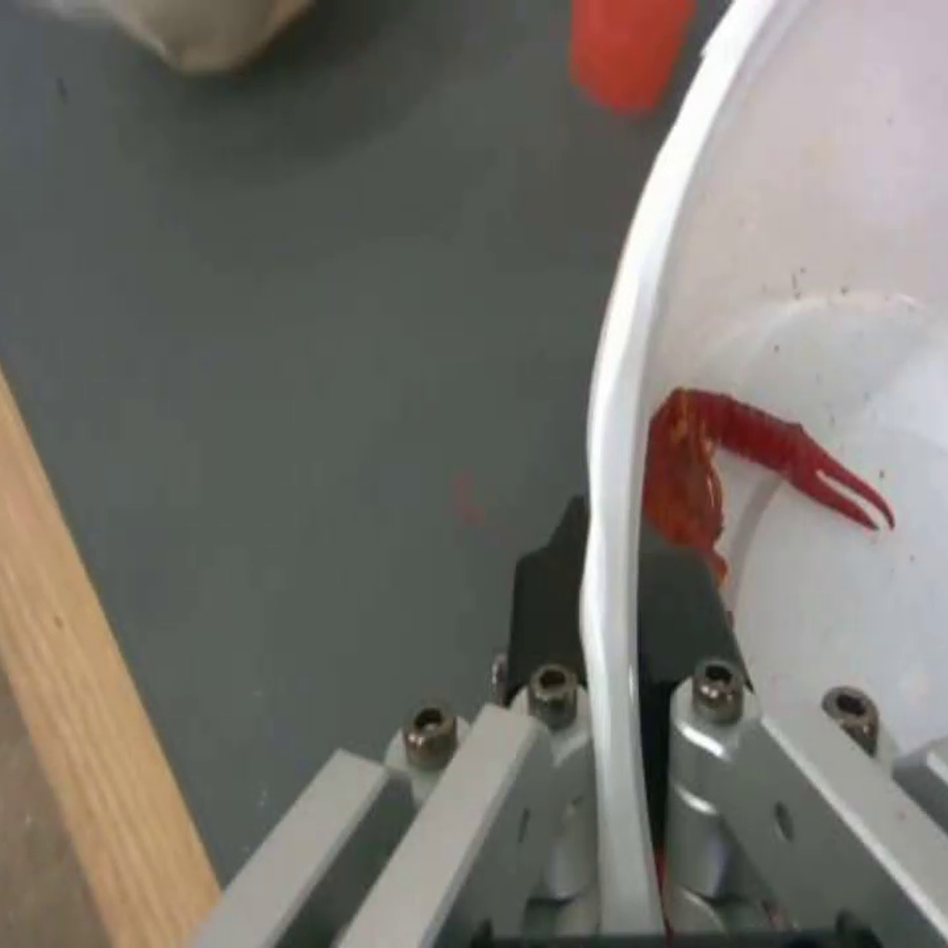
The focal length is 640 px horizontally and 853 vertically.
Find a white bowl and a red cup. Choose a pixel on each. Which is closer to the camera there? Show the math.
White bowl: pixel (917, 396), depth ≈ 18.8 cm
Red cup: pixel (624, 45), depth ≈ 30.9 cm
Compare the depths: 18.8 < 30.9
Answer: white bowl
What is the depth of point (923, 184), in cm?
16.8
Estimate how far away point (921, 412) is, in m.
0.189
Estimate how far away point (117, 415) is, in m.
0.254
